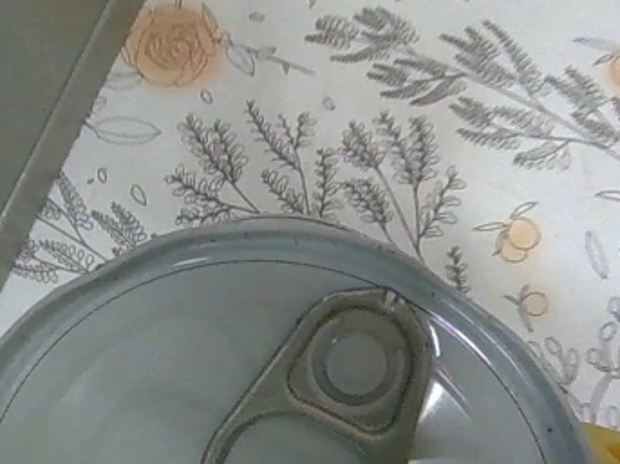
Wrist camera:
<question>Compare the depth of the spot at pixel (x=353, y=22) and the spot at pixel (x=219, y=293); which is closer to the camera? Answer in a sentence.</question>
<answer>Out of the spot at pixel (x=353, y=22) and the spot at pixel (x=219, y=293), closest to the camera is the spot at pixel (x=219, y=293).</answer>
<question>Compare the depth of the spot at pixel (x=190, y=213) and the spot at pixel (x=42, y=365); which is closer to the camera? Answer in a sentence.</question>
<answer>Out of the spot at pixel (x=190, y=213) and the spot at pixel (x=42, y=365), closest to the camera is the spot at pixel (x=42, y=365).</answer>
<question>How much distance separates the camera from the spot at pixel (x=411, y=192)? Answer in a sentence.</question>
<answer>The camera's distance to the spot at pixel (x=411, y=192) comes out to 21.4 centimetres.</answer>
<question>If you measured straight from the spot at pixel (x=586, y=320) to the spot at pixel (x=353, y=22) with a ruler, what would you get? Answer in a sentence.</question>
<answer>The spot at pixel (x=586, y=320) and the spot at pixel (x=353, y=22) are 11.2 centimetres apart.</answer>
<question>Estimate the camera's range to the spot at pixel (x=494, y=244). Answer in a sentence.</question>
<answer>The depth of the spot at pixel (x=494, y=244) is 21.3 centimetres.</answer>
